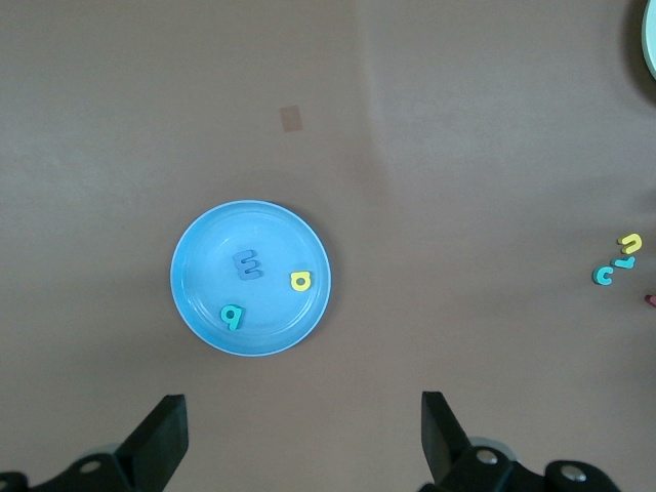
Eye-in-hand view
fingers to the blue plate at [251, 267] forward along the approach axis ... 13.6 in
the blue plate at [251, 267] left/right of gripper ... Left
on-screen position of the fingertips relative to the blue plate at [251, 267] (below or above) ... Below
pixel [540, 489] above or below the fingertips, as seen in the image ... Below
